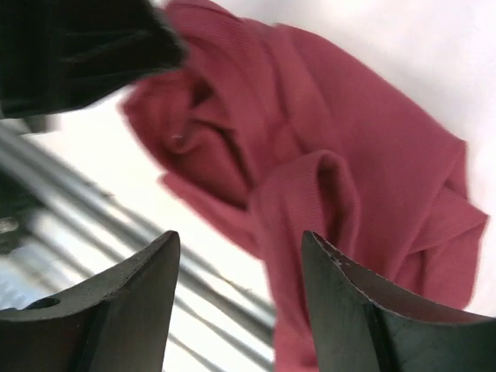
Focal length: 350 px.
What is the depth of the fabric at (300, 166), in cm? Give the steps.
Real size ≈ 14.2 cm
Endpoints: (208, 220), (411, 102)
Apparent size = √((411 − 208)² + (220 − 102)²) = 235 px
Distance = focal length × real size ÷ apparent size = 350 × 14.2 ÷ 235 = 21.1 cm
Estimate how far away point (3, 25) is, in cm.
10.1
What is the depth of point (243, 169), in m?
0.226
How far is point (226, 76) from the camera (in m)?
0.209
